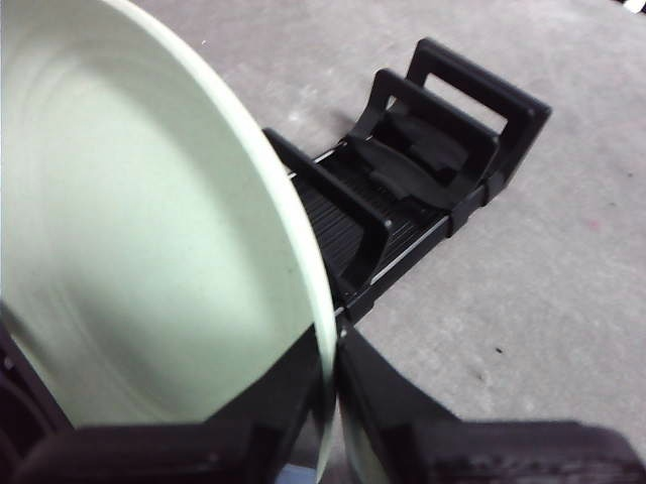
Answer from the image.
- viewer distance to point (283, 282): 132mm
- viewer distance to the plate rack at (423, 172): 352mm
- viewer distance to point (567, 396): 280mm
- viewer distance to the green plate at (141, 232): 153mm
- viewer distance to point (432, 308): 307mm
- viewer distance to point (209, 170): 133mm
